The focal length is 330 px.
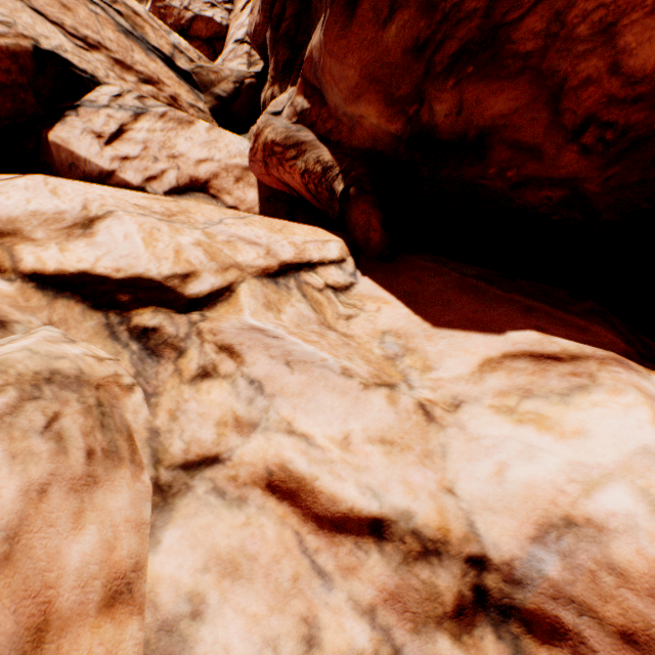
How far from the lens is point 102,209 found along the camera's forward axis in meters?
7.32

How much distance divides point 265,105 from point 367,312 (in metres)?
14.7

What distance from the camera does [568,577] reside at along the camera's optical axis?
302 centimetres

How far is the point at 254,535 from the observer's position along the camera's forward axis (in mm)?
3979

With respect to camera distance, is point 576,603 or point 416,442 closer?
point 576,603

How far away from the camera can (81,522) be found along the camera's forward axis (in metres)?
3.46

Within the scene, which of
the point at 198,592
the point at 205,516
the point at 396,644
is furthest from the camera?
the point at 205,516

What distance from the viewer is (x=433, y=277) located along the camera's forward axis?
6648mm

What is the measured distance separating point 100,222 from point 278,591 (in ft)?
25.2

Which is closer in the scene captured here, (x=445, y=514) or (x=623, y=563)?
(x=623, y=563)

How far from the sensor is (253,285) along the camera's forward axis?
6863mm

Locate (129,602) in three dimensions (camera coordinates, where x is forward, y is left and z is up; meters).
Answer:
(3.38, 2.05, -2.84)

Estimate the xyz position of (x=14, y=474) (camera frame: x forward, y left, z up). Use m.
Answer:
(3.25, 3.10, -1.46)

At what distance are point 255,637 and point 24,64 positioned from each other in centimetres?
1716

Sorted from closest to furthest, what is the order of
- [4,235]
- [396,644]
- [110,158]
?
1. [396,644]
2. [4,235]
3. [110,158]

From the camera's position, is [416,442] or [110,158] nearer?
[416,442]

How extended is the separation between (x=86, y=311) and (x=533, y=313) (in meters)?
7.76

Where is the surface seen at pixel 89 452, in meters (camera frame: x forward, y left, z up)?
(3.99, 2.90, -1.53)

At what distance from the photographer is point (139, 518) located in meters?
4.02

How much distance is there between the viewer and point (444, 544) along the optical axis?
143 inches

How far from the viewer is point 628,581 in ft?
9.45

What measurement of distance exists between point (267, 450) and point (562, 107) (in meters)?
6.58

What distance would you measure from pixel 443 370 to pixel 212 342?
3849mm
